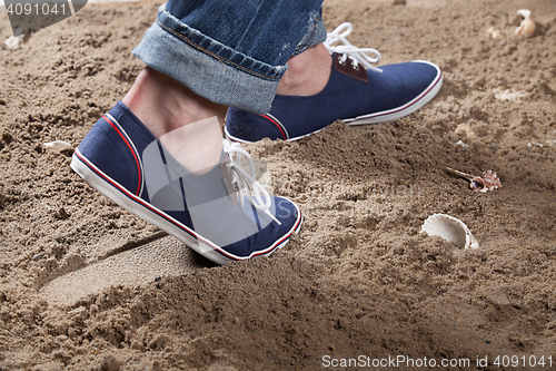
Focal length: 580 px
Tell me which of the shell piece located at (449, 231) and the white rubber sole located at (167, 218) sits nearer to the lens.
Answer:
the white rubber sole
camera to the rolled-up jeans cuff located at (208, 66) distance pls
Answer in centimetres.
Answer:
around 56.5 centimetres
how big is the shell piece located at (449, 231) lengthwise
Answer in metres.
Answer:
around 0.072 metres
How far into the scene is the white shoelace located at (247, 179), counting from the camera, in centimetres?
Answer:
around 69.7 centimetres
